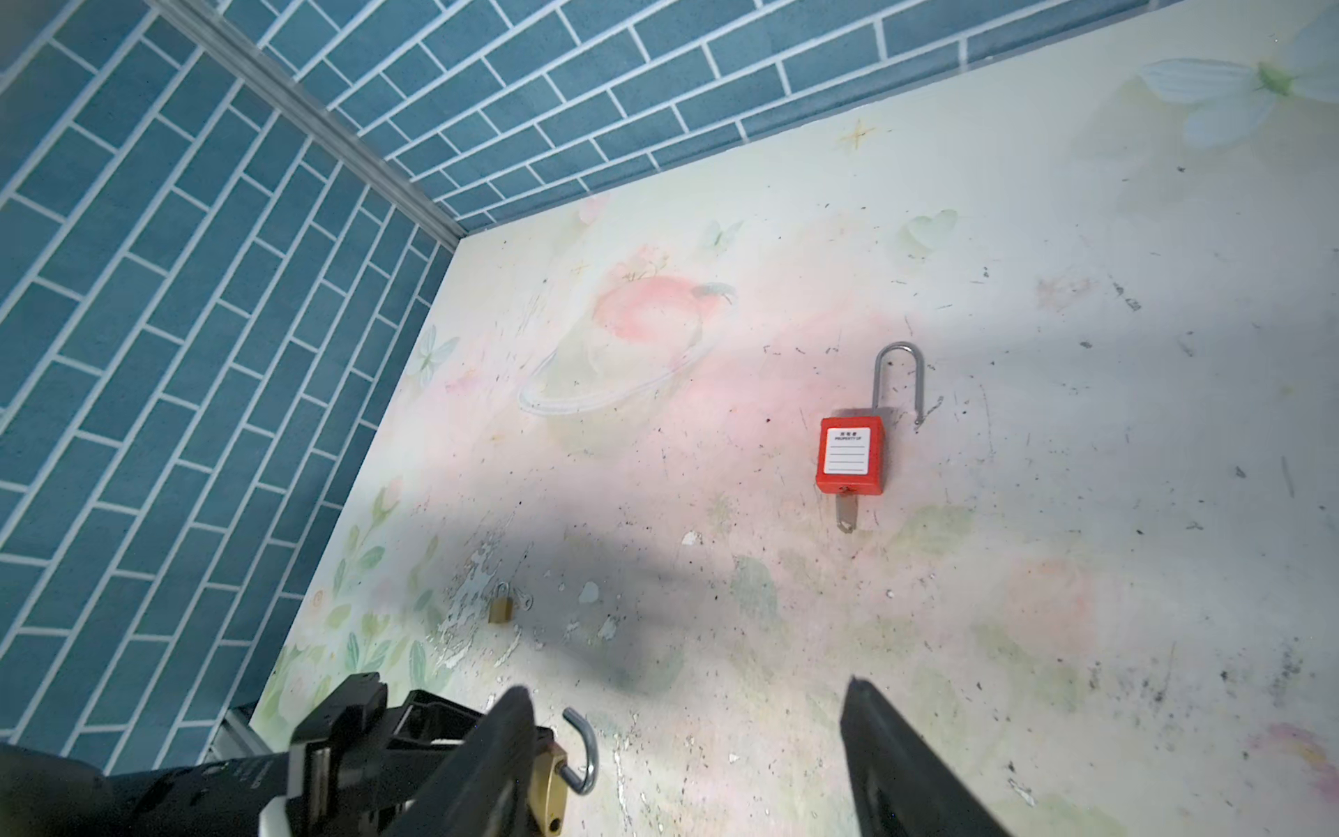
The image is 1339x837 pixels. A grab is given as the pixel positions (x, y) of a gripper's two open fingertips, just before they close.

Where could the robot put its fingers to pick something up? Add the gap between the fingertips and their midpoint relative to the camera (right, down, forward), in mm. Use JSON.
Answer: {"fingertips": [[808, 460], [903, 461]], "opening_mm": 61, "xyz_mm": [117, 14, 320]}

